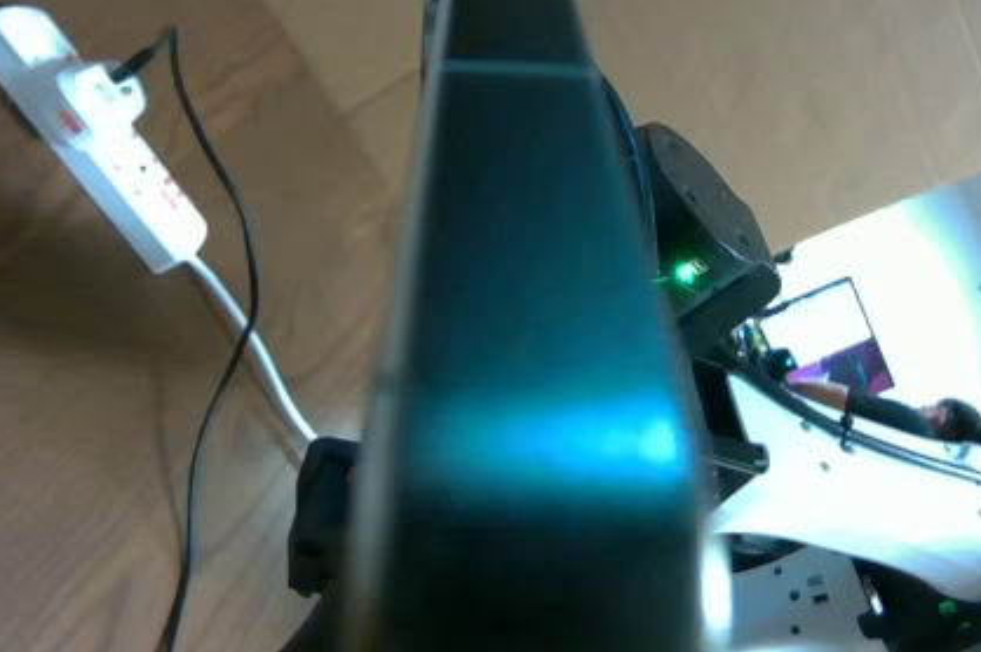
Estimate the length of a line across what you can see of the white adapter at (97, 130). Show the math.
Physical span ≈ 7.2 cm
Opposite edges: (61, 161), (142, 93)
Span in the image = √((142 - 61)² + (161 - 93)²) = 106 px
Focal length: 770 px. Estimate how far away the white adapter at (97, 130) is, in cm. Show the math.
Depth = focal length · physical span / span in the image = 770 · 7.2 / 106 = 52.3 cm
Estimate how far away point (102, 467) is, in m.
0.456
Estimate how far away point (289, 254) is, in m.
0.726
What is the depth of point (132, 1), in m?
0.675
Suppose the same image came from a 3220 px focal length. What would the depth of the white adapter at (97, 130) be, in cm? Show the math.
Depth = focal length · physical span / span in the image = 3220 · 7.2 / 106 = 218.7 cm
